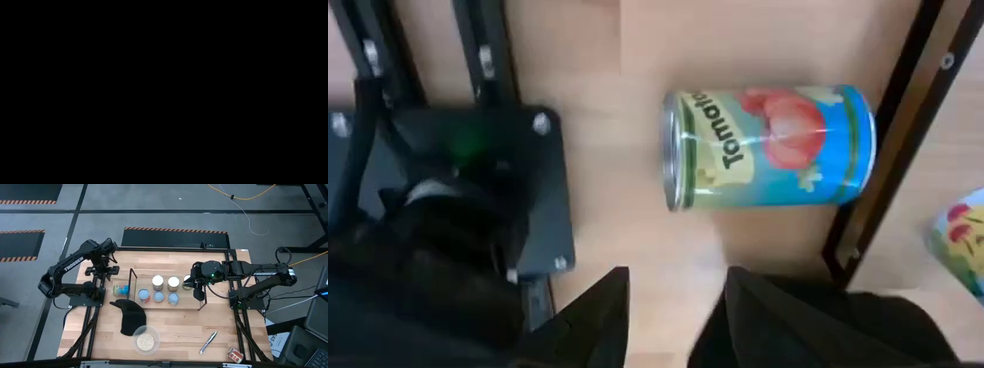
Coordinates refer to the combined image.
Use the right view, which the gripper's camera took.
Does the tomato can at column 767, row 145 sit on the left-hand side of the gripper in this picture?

No

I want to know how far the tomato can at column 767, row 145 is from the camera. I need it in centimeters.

Approximately 18.2 centimetres

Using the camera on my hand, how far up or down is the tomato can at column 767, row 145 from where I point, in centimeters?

Up: 2.4 centimetres

